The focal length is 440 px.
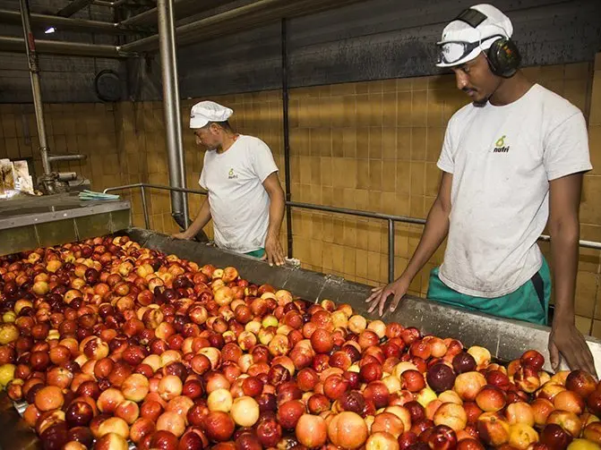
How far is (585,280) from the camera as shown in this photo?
3.86 metres

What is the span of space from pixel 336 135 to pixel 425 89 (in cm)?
134

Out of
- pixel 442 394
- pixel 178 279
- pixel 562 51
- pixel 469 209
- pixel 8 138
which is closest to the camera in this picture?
pixel 442 394

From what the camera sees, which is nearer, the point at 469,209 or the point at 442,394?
the point at 442,394

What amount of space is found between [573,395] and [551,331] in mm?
313

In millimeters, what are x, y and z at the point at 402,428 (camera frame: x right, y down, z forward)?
(358, 713, 1531)

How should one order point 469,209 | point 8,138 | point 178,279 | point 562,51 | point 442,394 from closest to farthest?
point 442,394
point 469,209
point 178,279
point 562,51
point 8,138

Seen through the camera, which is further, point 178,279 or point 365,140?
point 365,140

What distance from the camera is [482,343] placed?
1959 mm

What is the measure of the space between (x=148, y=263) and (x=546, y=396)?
2599 millimetres

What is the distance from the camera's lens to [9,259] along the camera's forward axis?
3539mm

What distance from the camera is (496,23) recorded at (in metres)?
1.88

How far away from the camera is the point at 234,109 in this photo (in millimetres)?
6917

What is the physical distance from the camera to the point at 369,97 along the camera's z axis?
202 inches

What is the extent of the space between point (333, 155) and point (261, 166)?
2.41 m

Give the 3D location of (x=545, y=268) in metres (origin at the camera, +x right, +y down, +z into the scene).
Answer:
(1.21, 0.22, 2.16)

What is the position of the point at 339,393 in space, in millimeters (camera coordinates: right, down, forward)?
(157, 671, 1737)

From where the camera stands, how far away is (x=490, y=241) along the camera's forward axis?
210 centimetres

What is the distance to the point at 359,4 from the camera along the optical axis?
4.95 m

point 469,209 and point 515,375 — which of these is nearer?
point 515,375

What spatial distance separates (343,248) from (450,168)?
12.2 ft

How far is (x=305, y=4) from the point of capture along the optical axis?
166 inches

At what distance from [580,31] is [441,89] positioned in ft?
4.14
